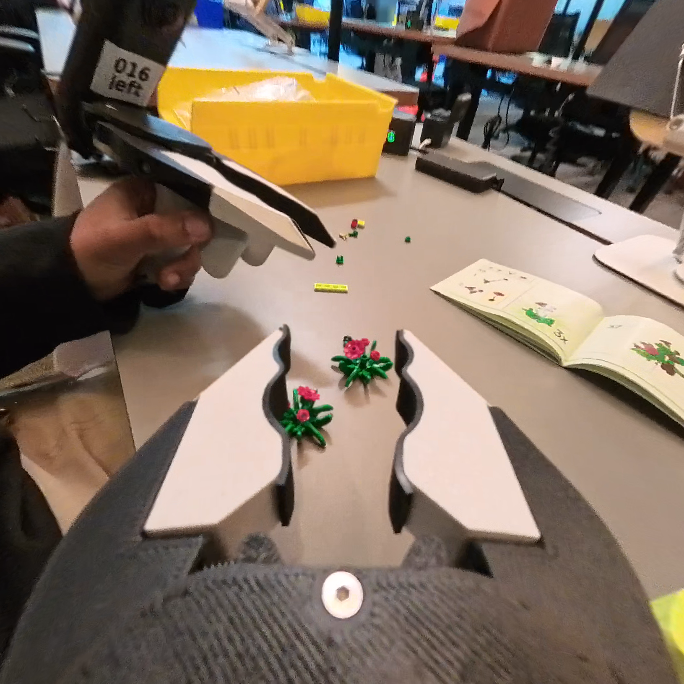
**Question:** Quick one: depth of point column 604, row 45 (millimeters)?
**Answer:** Point column 604, row 45 sits about 1997 millimeters away.

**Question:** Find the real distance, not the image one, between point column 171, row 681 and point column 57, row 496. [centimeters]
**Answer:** roughly 22.1 centimeters

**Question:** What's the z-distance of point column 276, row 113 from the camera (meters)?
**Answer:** Estimated at 0.432 meters.

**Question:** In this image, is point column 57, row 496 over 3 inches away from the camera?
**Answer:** yep

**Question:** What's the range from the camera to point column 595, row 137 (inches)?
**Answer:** The depth is 72.5 inches.

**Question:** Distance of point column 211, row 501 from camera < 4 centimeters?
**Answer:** nope

